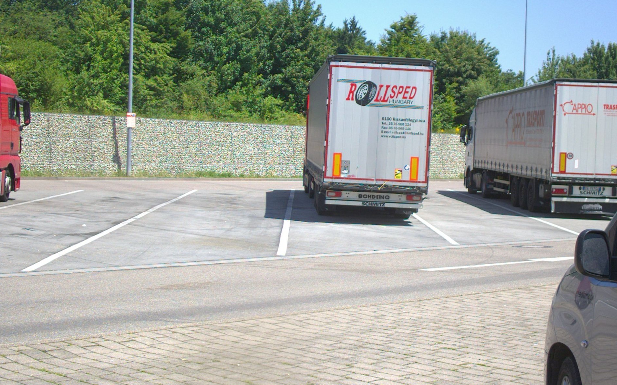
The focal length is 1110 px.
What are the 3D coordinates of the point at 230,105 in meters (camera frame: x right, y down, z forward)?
(-3.88, -4.34, 55.75)

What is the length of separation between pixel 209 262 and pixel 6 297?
553 cm

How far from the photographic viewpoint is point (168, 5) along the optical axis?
55541 mm

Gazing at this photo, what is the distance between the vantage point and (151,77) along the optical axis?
171 feet

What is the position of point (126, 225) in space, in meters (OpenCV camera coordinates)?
(-3.84, 0.69, 23.51)

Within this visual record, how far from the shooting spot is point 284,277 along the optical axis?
15043mm

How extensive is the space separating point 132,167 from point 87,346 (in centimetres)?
4070

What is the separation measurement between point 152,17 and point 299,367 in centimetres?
4841

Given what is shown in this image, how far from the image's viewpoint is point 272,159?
54482 mm

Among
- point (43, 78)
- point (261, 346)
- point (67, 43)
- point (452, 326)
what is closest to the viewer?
point (261, 346)

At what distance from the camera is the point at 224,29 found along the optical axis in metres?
57.2

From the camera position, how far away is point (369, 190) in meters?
29.7

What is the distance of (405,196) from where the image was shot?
27.0 metres

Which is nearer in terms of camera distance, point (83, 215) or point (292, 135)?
point (83, 215)

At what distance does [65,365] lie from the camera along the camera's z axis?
7.60 metres

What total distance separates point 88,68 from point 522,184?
2320 cm

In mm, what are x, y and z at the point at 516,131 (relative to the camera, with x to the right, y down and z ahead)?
(7238, -2123, 38801)

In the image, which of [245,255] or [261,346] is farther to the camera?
[245,255]

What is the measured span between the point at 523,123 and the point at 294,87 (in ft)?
74.7

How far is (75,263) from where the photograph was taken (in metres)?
16.8

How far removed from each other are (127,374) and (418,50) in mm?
62778

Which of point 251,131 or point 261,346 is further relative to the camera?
point 251,131

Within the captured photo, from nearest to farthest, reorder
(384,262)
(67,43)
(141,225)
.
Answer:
(384,262) → (141,225) → (67,43)
